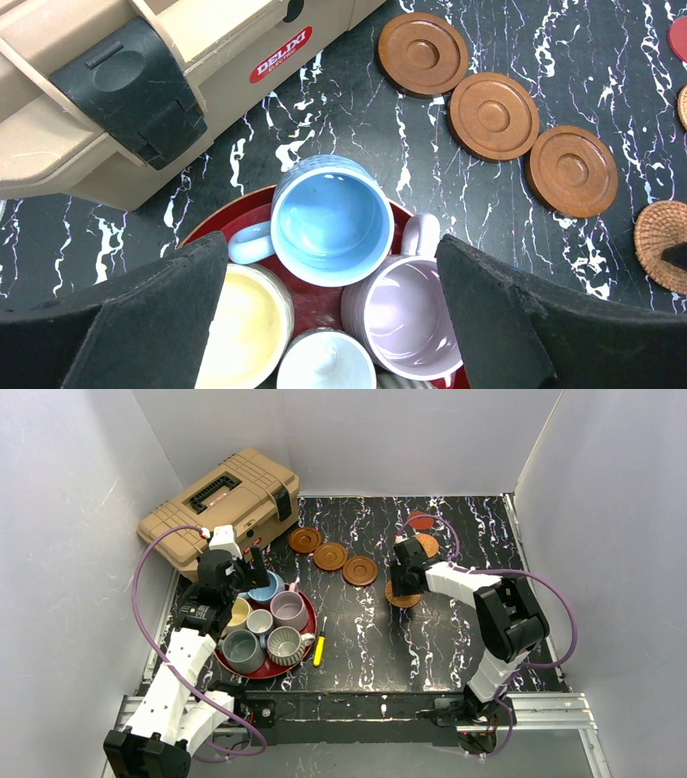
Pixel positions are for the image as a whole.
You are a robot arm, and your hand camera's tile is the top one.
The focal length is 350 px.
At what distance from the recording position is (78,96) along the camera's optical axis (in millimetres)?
152

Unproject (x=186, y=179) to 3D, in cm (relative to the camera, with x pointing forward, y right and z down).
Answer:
(35.0, -15.8, -1.5)

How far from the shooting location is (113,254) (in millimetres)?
324

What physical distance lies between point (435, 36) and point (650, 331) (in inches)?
16.96

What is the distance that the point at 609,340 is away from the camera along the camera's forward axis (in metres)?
0.06

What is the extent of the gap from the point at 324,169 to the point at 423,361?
6.96 inches

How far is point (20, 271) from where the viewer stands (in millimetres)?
309

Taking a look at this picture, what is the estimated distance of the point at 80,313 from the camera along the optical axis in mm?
64

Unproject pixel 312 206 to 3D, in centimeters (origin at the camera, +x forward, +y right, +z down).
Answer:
(32.6, -2.9, 1.1)

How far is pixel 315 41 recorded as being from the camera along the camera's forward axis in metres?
0.36

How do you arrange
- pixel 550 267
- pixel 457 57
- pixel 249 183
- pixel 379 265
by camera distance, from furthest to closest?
1. pixel 457 57
2. pixel 550 267
3. pixel 249 183
4. pixel 379 265

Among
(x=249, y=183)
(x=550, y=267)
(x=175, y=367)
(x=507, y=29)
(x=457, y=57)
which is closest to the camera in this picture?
(x=175, y=367)

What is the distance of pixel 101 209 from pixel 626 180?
0.58m

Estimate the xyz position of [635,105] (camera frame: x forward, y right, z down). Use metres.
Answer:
(0.449, 0.370, -0.114)

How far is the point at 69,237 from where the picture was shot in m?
0.32

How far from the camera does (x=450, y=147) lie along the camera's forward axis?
399 millimetres

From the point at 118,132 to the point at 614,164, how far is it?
0.49 m

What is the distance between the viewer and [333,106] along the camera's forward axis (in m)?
0.39

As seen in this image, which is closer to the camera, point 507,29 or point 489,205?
point 489,205

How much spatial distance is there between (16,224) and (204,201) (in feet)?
0.56

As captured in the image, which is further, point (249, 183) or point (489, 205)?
point (489, 205)

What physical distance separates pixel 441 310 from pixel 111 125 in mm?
280

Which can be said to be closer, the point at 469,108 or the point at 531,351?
the point at 531,351
